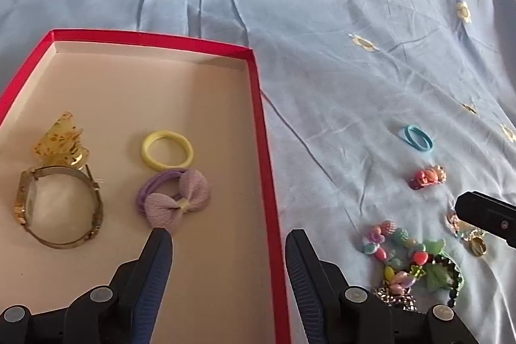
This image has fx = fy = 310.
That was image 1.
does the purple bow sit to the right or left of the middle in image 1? left
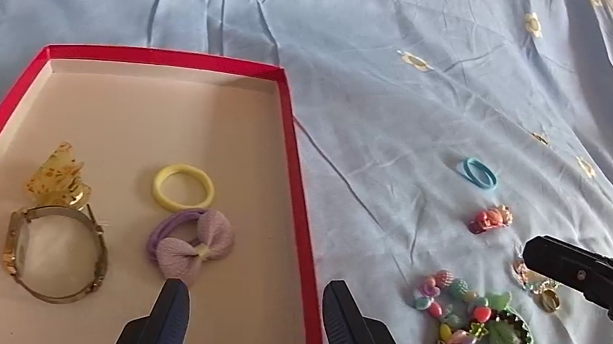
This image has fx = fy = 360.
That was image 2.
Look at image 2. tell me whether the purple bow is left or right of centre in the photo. left
